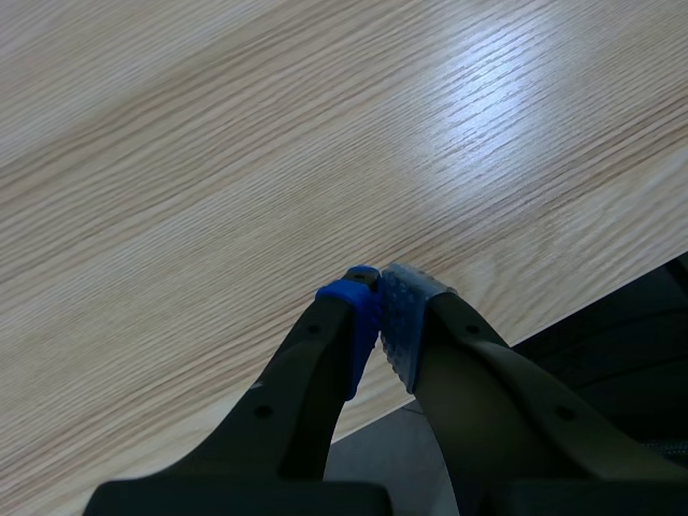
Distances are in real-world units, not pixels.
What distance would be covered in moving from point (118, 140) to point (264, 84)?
0.081m

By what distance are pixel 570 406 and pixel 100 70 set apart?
0.270 m

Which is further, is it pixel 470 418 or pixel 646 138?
pixel 646 138

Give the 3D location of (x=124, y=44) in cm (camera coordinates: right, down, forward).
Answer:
(-12.4, -12.3, 23.1)

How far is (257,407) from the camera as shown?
0.066m

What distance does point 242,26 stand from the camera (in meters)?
0.218

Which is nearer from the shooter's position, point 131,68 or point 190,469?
point 190,469

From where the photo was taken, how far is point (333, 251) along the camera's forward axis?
0.178 metres

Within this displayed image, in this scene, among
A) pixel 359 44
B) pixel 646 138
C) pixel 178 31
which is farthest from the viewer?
pixel 178 31

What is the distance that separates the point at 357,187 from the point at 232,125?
7.2 centimetres

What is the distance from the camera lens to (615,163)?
0.165 m

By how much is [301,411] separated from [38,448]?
0.180 meters

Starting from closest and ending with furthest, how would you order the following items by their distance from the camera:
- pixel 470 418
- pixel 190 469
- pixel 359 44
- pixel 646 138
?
pixel 190 469
pixel 470 418
pixel 646 138
pixel 359 44

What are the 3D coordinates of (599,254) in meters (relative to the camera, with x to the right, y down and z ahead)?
(0.095, -0.005, 0.158)

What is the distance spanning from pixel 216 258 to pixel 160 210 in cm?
4.0

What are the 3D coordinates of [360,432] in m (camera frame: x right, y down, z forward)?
(0.005, 0.065, 0.166)

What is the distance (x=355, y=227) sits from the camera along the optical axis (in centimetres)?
17.9

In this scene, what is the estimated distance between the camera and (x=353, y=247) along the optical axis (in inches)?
6.97

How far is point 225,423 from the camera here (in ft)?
0.207

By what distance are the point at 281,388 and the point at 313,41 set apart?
0.190 meters

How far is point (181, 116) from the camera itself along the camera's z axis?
211mm

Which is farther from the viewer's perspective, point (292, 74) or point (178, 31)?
point (178, 31)

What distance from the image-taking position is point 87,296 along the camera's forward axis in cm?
19.5
